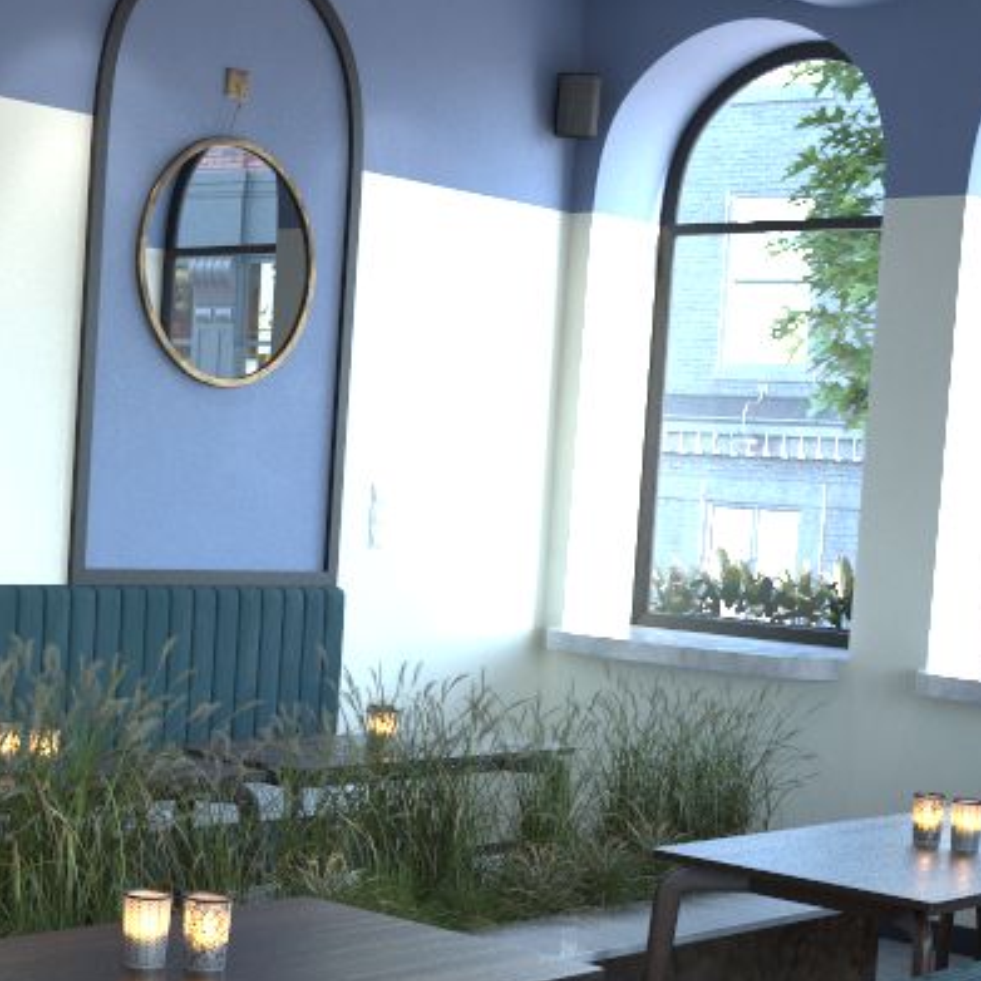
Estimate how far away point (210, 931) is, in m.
3.575
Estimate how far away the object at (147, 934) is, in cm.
360.9
